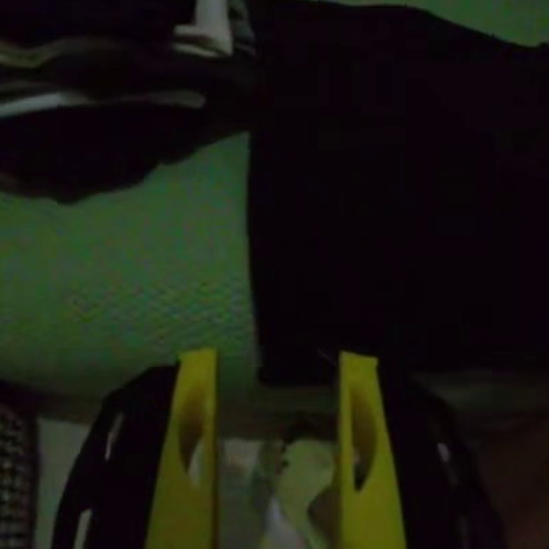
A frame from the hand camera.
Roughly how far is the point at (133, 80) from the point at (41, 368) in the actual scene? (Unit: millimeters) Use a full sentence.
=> Measured point to point, the point at (133, 80) and the point at (41, 368) are 320 mm apart.
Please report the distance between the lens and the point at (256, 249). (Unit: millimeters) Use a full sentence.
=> Along the camera's viewing axis, the point at (256, 249) is 350 mm out.
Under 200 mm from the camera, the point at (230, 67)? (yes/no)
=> no
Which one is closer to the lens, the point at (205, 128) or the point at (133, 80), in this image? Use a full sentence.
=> Comparing the point at (205, 128) with the point at (133, 80), the nearer to the camera is the point at (133, 80).
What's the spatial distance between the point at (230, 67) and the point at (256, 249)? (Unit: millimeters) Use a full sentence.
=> Measured in 3D, the distance from the point at (230, 67) to the point at (256, 249) is 178 mm.
